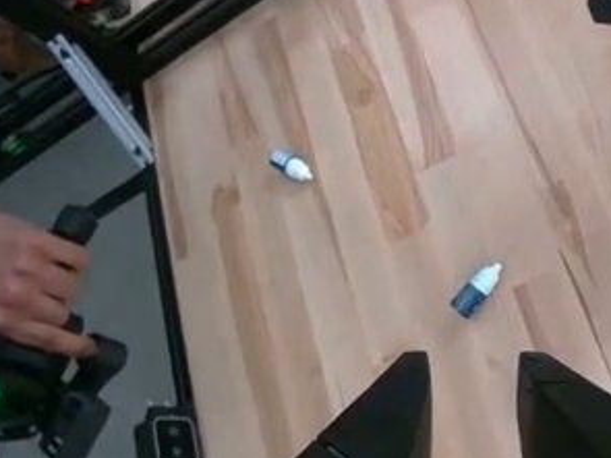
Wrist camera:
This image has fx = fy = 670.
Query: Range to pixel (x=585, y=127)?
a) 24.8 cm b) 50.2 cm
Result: b) 50.2 cm
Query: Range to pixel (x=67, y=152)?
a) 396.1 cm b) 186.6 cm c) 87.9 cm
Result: c) 87.9 cm
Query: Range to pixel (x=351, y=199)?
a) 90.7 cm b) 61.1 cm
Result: b) 61.1 cm
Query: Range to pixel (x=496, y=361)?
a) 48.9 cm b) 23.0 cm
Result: a) 48.9 cm
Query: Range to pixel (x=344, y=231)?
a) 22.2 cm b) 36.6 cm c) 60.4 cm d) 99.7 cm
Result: c) 60.4 cm
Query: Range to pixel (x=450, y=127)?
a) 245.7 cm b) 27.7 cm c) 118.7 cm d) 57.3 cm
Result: d) 57.3 cm
